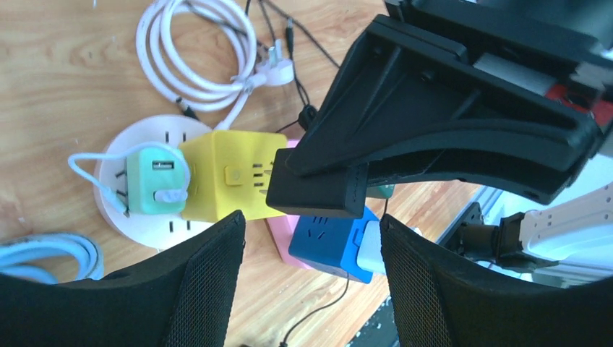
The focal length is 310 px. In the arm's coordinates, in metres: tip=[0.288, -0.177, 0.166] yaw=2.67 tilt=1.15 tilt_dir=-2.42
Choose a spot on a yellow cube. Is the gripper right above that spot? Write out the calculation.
Yellow cube: at (228, 155)
Going straight down, the gripper lands at: (288, 215)
Error right in the picture ≈ -0.013 m
Error up in the picture ≈ 0.037 m
Picture right, in the arm's axes = (cos(yaw), sin(yaw)) = (cos(2.67), sin(2.67)) = (-0.891, 0.454)
Picture up, in the arm's axes = (-sin(yaw), cos(yaw)) = (-0.454, -0.891)
Move = error right · picture right + error up · picture up = -0.013 · (-0.891, 0.454) + 0.037 · (-0.454, -0.891) = (-0.005, -0.039) m
Target = tip + move = (0.288, -0.177) + (-0.005, -0.039) = (0.283, -0.216) m
Distance to move = √((-0.005)² + (-0.039)²) = 0.039 m
Lined up (within 0.02 m)? 0.039 ≥ 0.02, so no
